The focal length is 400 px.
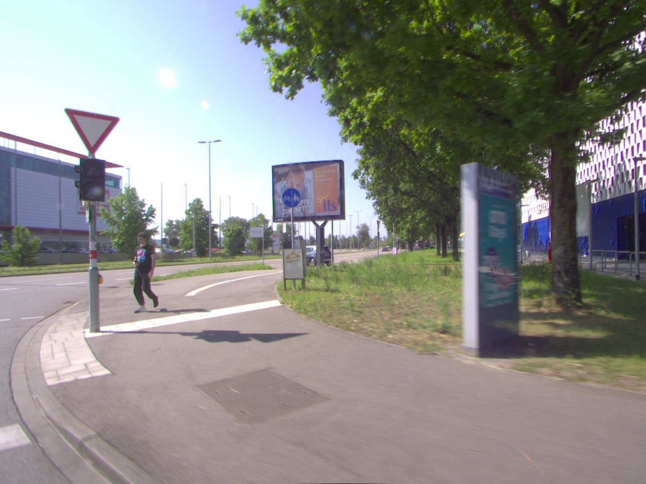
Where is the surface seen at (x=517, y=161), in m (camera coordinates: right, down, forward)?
(7.47, -2.96, 14.90)

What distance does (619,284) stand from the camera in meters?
11.9

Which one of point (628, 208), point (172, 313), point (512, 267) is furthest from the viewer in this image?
point (628, 208)

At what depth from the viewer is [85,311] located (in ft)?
31.9

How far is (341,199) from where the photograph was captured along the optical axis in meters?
19.5

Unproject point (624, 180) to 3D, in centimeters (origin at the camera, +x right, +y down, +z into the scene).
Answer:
(2256, -441, 2870)

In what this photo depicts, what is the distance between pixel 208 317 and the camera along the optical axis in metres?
8.30

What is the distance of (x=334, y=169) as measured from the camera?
19.6 metres

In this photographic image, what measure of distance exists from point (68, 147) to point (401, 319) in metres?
6.75

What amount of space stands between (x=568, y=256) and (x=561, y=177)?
160 centimetres

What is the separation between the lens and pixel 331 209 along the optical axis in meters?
19.6

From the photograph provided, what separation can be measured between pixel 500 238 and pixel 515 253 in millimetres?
590

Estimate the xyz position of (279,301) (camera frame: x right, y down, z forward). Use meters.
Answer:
(-1.05, 1.40, 9.72)

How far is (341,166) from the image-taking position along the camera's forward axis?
765 inches

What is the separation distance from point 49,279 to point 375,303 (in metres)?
16.8

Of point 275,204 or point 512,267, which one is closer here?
point 512,267

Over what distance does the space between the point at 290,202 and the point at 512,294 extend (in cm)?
756

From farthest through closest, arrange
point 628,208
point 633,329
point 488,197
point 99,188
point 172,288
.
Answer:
point 628,208 > point 172,288 > point 99,188 > point 633,329 > point 488,197

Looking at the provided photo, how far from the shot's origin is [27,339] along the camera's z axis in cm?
705

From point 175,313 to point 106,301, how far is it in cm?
336

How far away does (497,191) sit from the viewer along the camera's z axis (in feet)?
17.7

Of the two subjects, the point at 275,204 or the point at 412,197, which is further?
the point at 412,197
